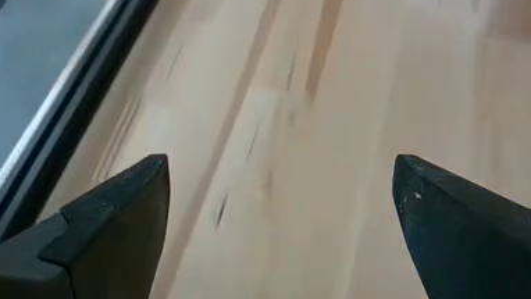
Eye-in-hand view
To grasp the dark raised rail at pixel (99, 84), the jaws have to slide left.
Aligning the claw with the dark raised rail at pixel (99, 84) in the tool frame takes 11.1 cm to the left and 4.0 cm down.
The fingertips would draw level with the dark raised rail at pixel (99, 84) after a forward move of 19.6 cm.
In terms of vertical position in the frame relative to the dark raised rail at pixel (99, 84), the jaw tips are further down.
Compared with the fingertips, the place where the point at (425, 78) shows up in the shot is higher.
